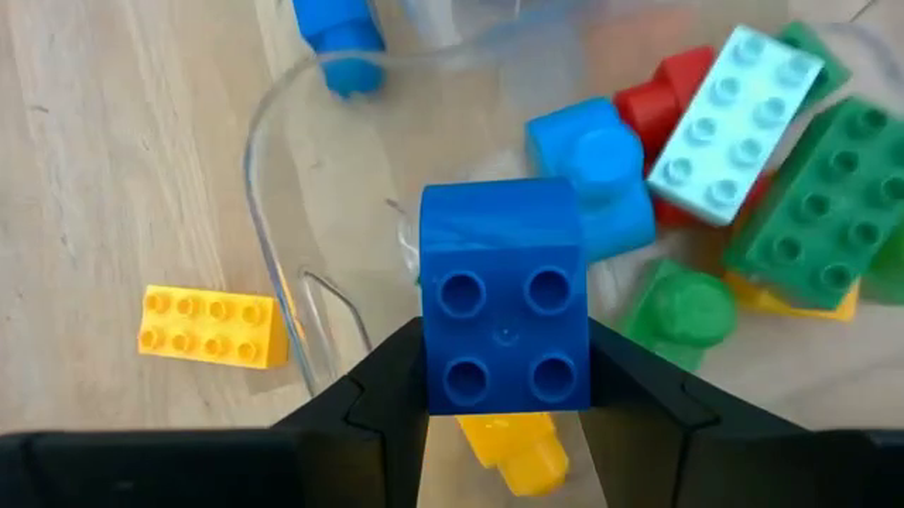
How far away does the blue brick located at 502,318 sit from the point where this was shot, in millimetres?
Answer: about 84 millimetres
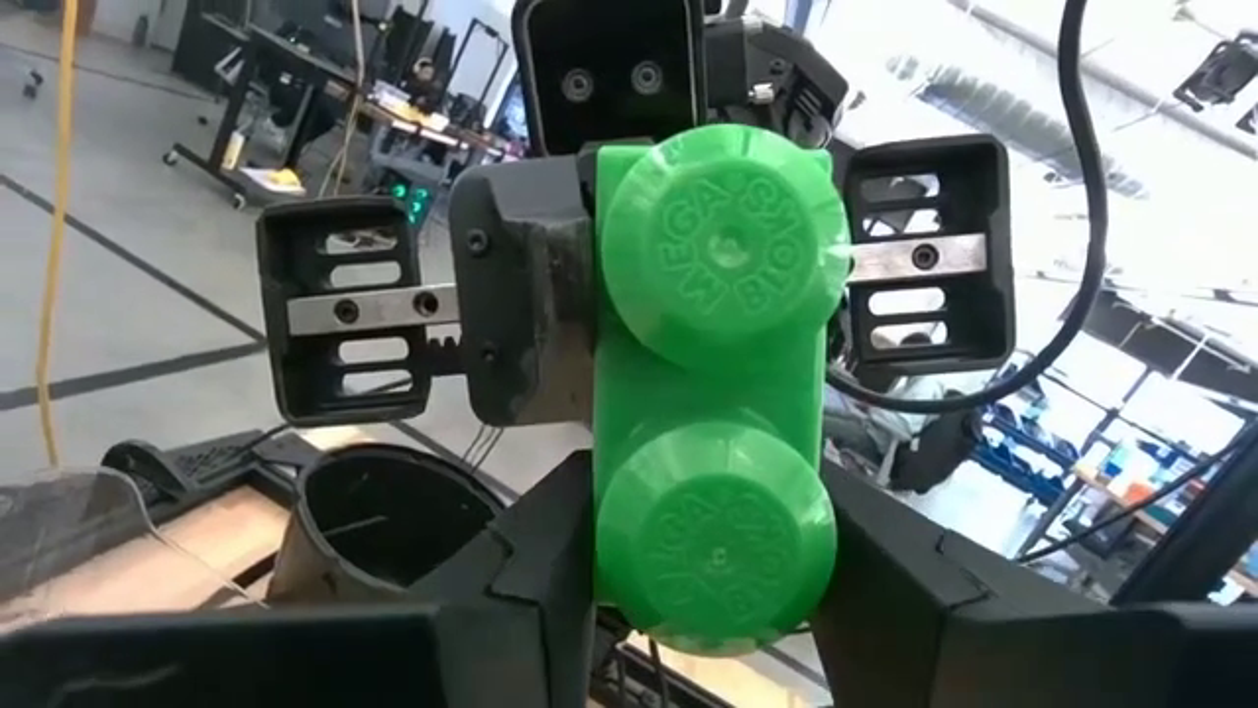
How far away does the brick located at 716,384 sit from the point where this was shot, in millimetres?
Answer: about 81 millimetres
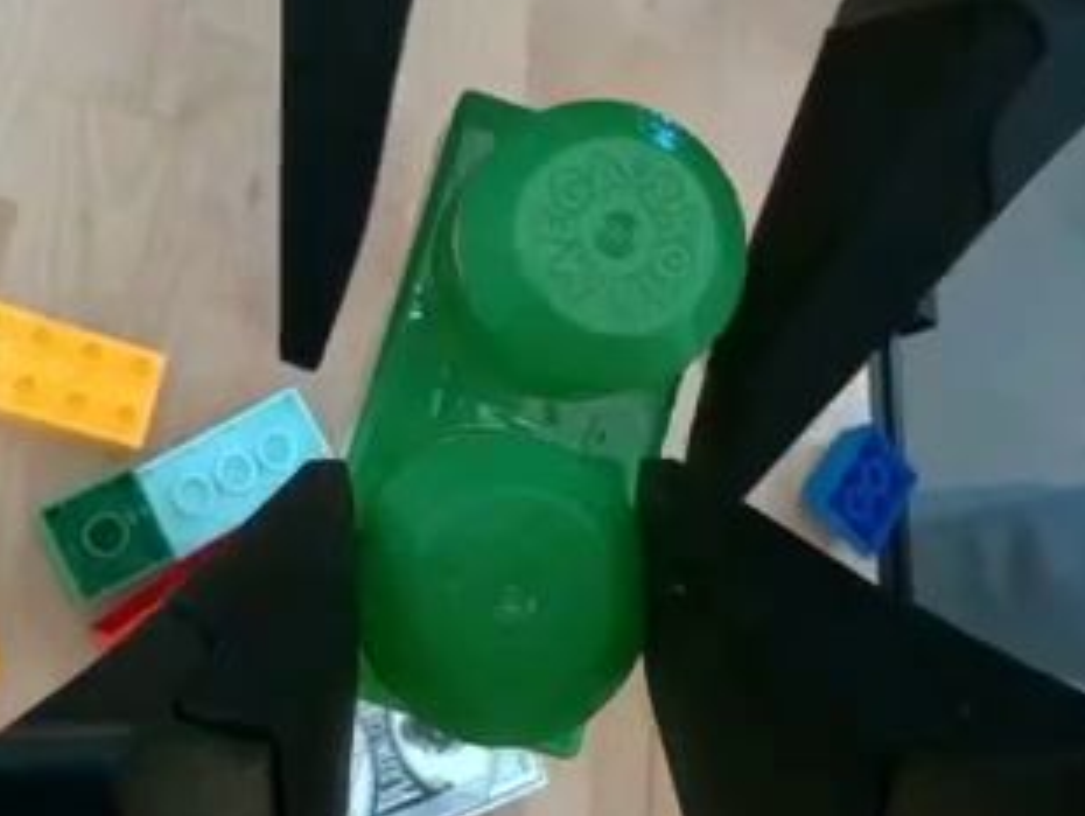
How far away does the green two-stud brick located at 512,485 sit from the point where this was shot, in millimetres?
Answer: about 97 millimetres
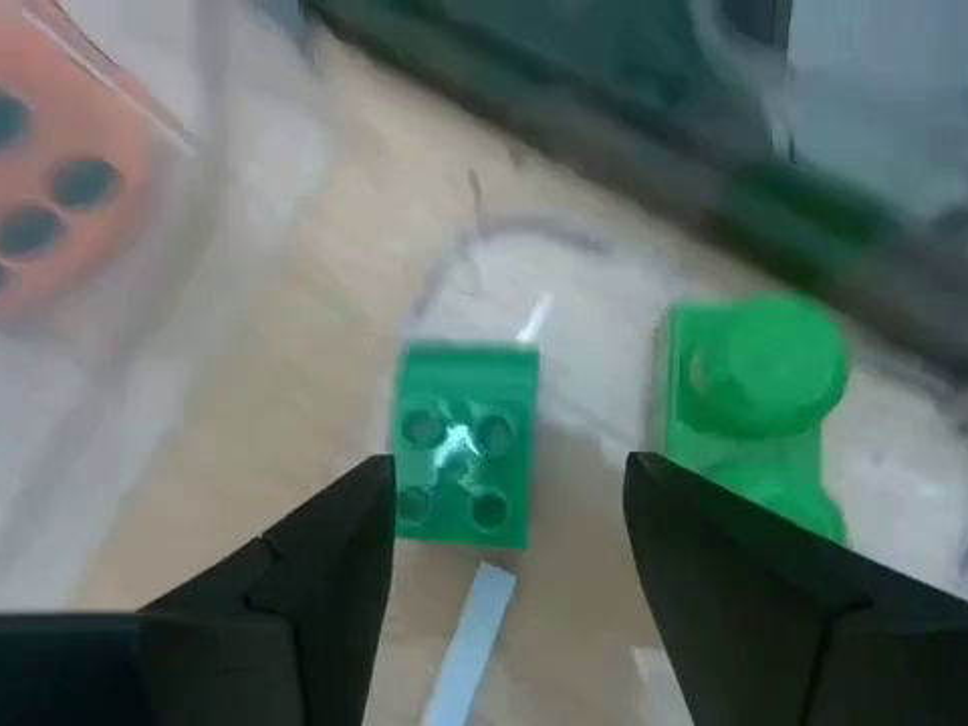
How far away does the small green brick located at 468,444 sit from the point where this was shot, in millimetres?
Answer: about 138 millimetres
